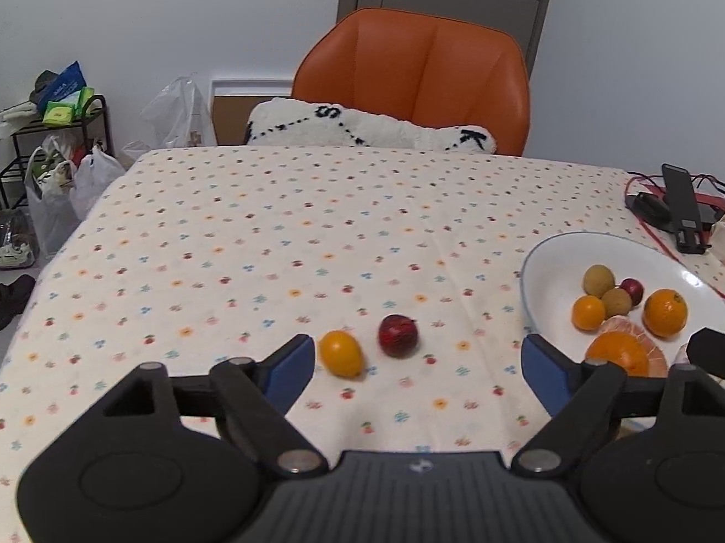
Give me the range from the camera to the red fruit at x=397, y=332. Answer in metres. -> 0.238
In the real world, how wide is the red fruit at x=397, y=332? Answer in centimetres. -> 2.4
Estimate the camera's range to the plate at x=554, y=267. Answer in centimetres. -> 30.5
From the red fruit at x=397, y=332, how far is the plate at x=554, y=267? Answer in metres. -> 0.139
